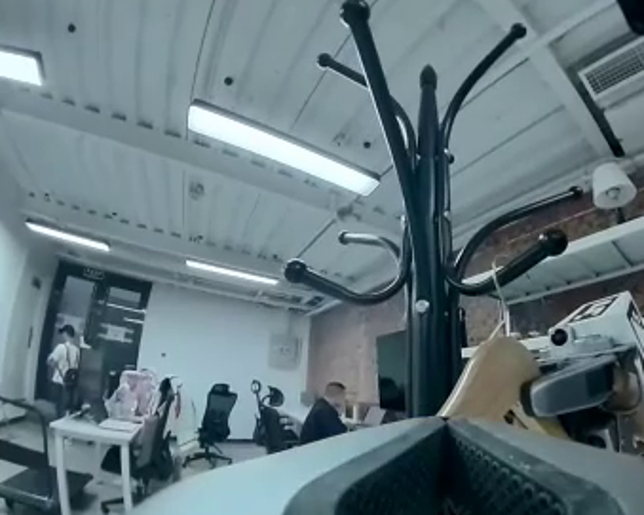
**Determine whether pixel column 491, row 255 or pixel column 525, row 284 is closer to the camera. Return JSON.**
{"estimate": "pixel column 525, row 284"}

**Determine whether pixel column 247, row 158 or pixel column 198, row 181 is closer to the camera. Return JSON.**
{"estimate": "pixel column 247, row 158"}

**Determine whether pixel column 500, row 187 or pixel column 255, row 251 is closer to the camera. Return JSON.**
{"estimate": "pixel column 500, row 187"}

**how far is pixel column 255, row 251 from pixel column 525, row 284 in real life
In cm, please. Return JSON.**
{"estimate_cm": 350}

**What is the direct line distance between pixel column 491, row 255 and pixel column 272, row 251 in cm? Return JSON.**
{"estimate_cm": 286}

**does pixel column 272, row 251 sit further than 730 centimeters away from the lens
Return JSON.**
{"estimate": false}

